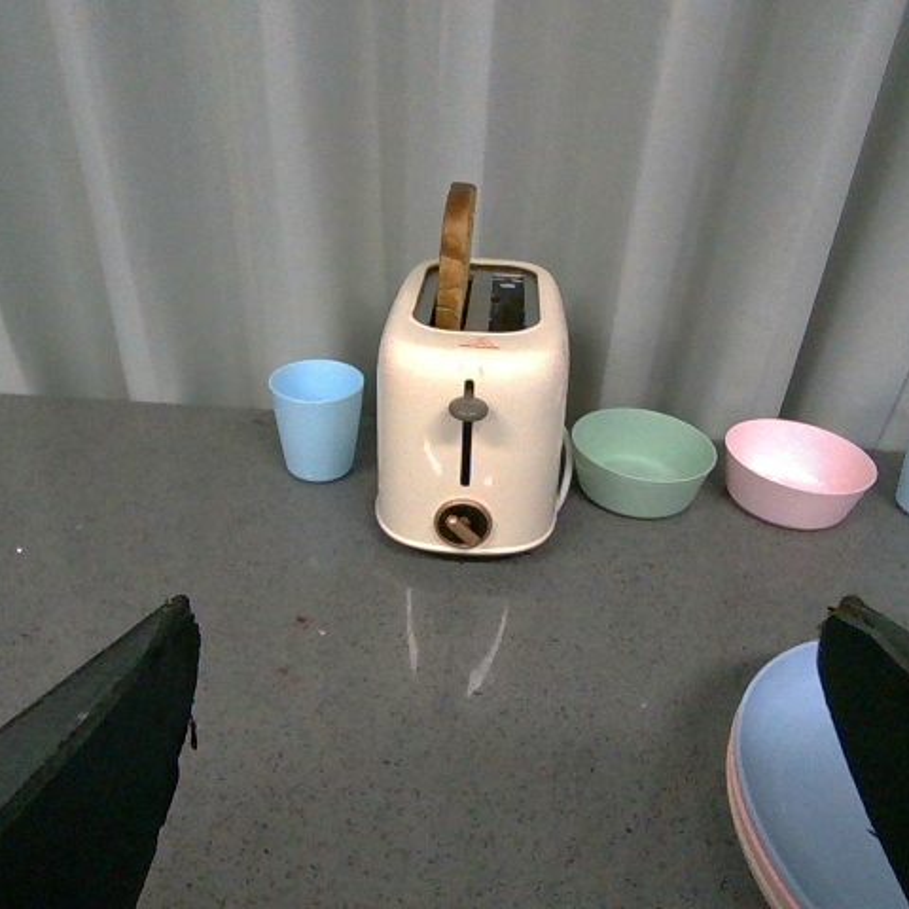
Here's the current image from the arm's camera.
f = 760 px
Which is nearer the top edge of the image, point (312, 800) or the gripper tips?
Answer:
the gripper tips
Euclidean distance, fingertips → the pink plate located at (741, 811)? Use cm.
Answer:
28.5
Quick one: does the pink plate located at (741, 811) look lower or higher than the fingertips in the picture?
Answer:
lower
